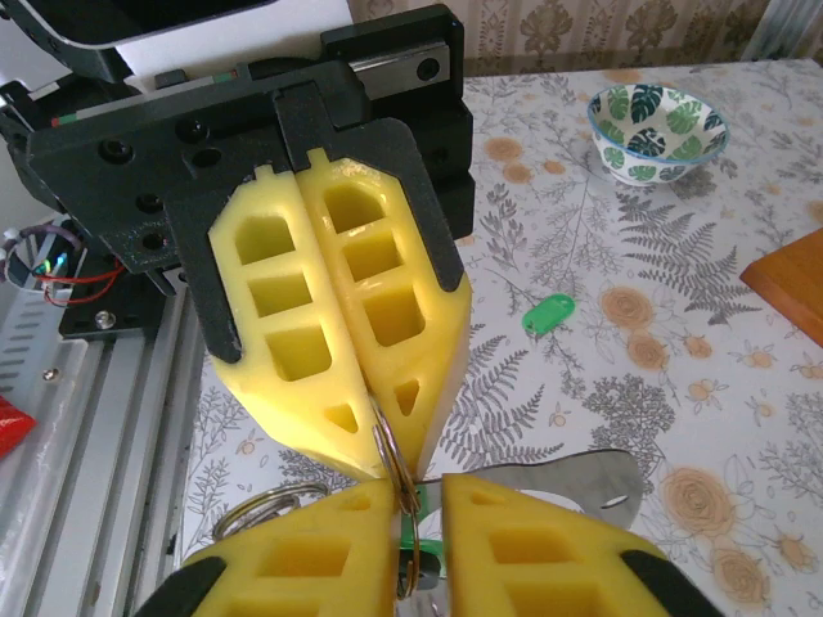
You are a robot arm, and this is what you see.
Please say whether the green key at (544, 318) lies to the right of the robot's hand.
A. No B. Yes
B
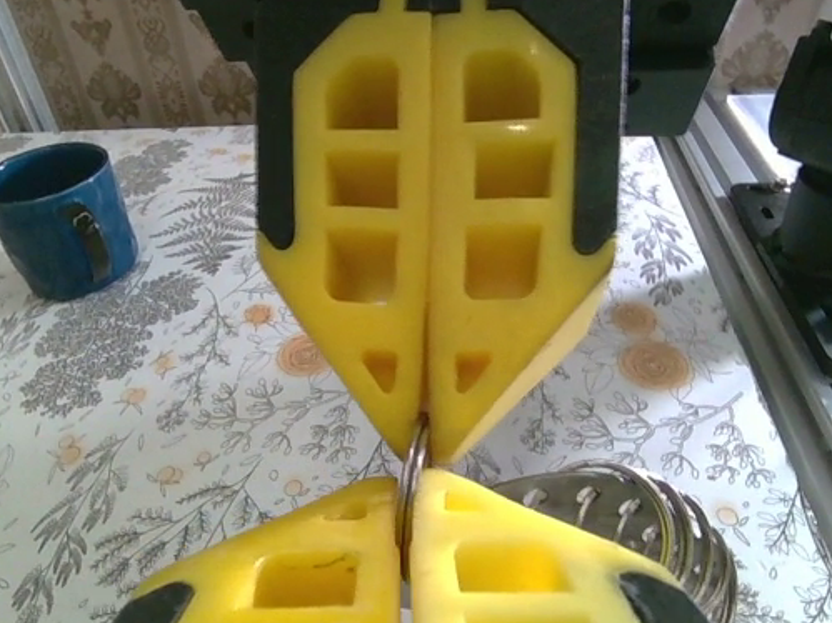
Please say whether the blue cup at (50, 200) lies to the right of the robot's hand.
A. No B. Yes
A
